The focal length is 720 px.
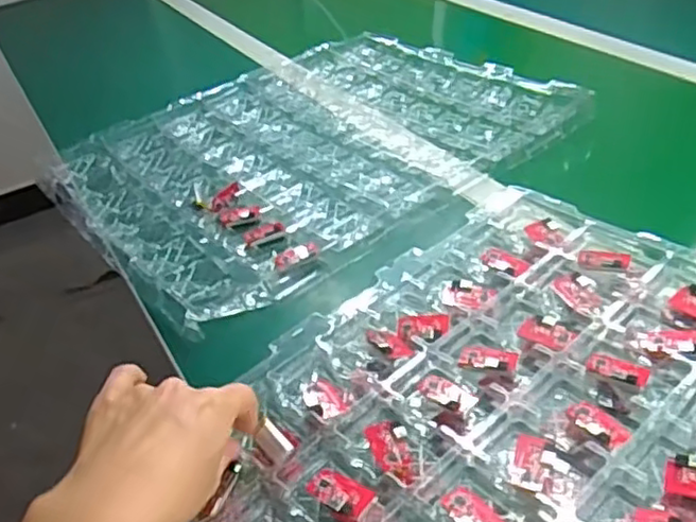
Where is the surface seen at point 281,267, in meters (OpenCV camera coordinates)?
(-0.055, 0.006, 0.591)

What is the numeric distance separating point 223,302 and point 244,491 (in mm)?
172

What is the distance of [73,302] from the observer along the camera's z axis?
6.233ft

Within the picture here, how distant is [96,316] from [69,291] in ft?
0.318

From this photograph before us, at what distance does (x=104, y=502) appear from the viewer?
29.4 cm

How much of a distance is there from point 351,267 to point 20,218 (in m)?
1.723

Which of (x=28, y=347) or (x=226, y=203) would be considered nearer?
(x=226, y=203)

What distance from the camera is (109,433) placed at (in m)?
0.331

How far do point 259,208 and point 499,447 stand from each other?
0.345 m

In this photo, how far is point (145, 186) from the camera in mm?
728

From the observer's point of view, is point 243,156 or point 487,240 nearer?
point 487,240

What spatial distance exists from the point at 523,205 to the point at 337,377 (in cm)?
23.3

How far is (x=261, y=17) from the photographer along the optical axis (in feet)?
4.988

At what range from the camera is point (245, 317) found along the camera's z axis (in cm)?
54.9

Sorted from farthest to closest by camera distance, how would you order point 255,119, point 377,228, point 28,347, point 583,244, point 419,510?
point 28,347 → point 255,119 → point 377,228 → point 583,244 → point 419,510

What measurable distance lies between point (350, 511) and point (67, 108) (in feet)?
3.512

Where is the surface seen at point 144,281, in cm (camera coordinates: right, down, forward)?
(-16.5, 1.7, 58.2)

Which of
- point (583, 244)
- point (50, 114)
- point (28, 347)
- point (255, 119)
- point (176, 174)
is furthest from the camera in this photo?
point (28, 347)

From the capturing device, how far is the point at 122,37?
4.315ft

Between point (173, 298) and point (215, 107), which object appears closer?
point (173, 298)

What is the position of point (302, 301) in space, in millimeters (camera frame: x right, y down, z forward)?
(-36, 32, 566)

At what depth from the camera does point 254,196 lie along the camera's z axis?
688 millimetres

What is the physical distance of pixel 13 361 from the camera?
70.34 inches
